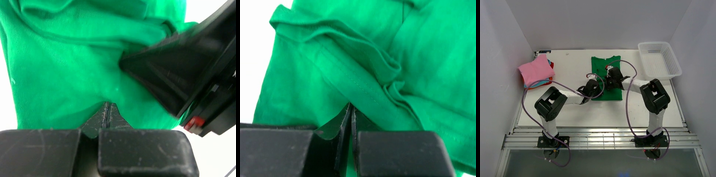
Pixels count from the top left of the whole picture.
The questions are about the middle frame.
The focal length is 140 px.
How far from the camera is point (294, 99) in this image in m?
0.157

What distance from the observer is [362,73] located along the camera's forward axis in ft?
0.411

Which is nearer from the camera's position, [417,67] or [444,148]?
[444,148]

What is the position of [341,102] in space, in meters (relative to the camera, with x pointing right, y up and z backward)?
(-0.017, -0.012, -0.146)

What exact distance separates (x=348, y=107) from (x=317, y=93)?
1.68 inches

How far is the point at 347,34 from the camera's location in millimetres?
126

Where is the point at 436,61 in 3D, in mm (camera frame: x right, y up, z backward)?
(62, 23, -113)

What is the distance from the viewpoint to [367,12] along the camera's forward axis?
126 mm

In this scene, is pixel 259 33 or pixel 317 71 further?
pixel 259 33

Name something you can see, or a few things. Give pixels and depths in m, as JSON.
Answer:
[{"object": "green shirt", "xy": [361, 90], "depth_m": 0.122}]

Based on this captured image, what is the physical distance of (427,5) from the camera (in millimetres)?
106

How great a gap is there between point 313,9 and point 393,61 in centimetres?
9.4

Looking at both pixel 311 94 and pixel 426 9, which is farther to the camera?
pixel 311 94

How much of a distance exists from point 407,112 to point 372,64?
4.9 cm

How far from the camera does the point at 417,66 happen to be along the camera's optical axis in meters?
0.118

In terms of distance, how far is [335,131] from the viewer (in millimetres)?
78

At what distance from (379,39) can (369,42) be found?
1.1cm

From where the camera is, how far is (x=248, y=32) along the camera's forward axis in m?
0.173
